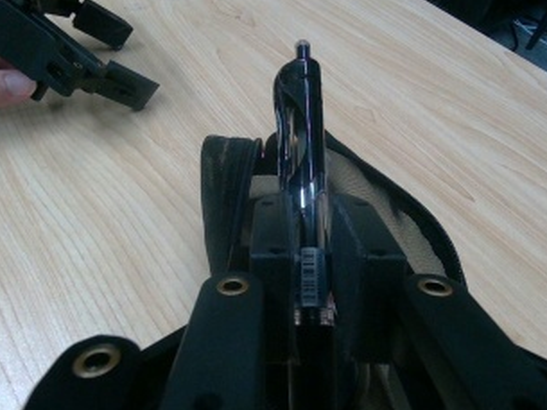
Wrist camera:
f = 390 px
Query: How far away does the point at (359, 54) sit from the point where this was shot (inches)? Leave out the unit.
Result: 13.9
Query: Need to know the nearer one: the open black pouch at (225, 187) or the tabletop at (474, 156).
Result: open black pouch
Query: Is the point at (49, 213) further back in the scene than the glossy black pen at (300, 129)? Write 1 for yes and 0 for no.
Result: 1
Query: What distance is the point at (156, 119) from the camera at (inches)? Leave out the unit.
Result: 11.2
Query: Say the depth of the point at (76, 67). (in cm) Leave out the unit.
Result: 22.1
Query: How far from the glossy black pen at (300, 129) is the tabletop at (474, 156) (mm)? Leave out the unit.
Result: 219
